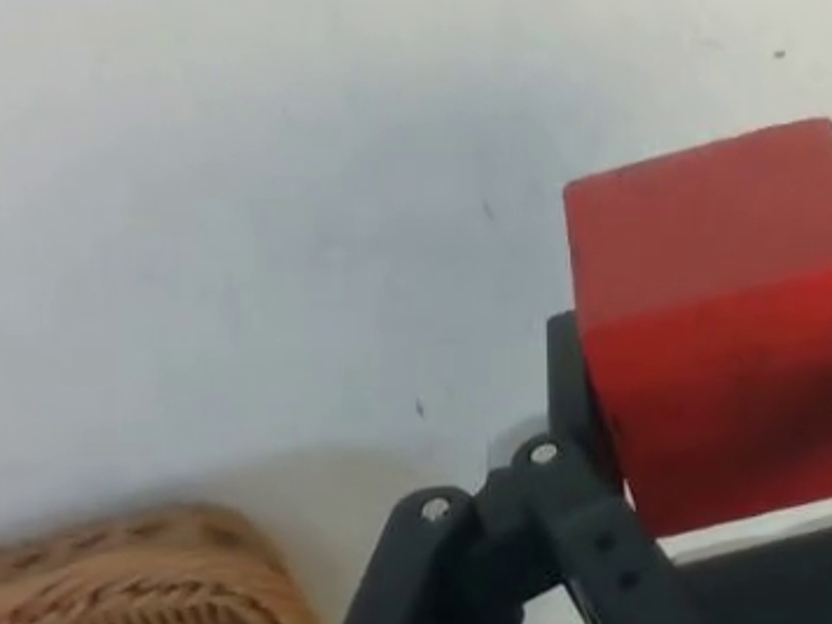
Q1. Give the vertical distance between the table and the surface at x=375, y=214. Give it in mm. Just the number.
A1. 0

